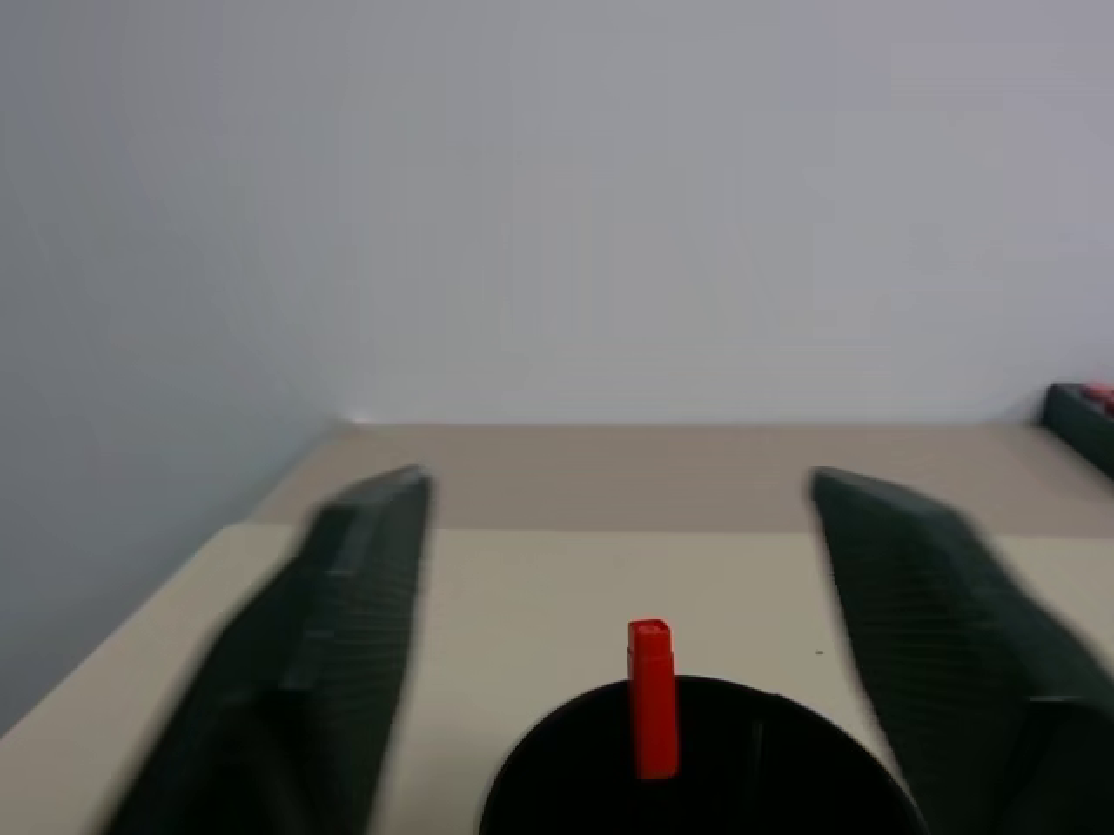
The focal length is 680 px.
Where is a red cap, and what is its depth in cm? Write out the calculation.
Pixel: (650, 693)
Edges: (648, 619), (658, 779)
Apparent size = √((658 − 648)² + (779 − 619)²) = 160 px
Physical size ≈ 3.7 cm
Depth = focal length × physical size / apparent size = 680 × 3.7 / 160 = 15.7 cm
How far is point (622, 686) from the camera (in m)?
0.161
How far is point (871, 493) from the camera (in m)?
0.086
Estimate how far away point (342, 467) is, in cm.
56.3
